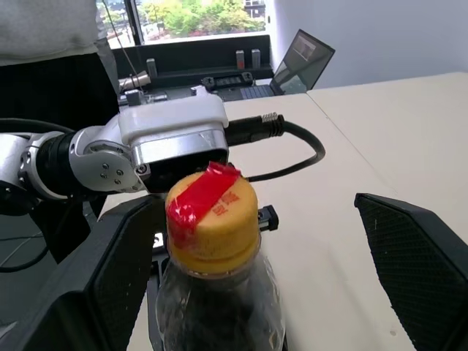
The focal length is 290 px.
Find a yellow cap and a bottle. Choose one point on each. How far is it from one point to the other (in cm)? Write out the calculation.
Yellow cap: pixel (227, 243), depth: about 8.1 cm
Bottle: pixel (218, 303), depth: about 9.6 cm
Offset across the image: about 2.5 cm
Depth offset = 9.6 - 8.1 = 1.5 cm
Straight-line distance = sqrt(offset across the image^2 + depth offset^2) = sqrt(2.5^2 + 1.5^2) = 2.9 cm
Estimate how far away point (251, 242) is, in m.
0.087
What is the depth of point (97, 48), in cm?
73.6
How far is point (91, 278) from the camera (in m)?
0.056
